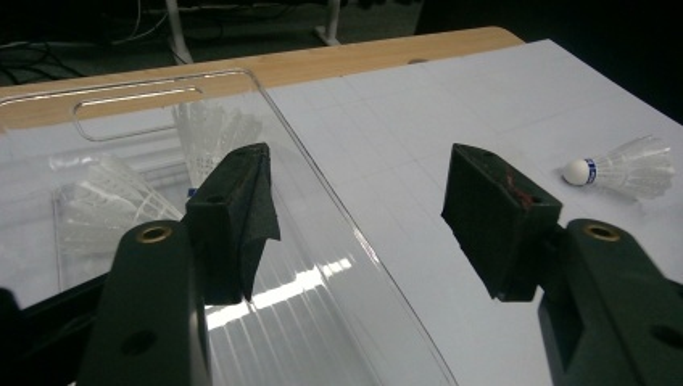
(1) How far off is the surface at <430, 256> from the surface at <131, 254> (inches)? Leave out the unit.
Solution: 9.2
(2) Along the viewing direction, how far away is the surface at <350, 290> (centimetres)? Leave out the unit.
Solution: 23.9
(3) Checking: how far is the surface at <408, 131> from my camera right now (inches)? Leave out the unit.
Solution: 14.4
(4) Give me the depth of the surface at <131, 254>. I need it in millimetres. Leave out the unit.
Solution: 67
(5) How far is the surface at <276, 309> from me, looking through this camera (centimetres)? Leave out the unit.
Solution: 22.2
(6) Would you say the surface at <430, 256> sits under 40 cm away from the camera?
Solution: yes
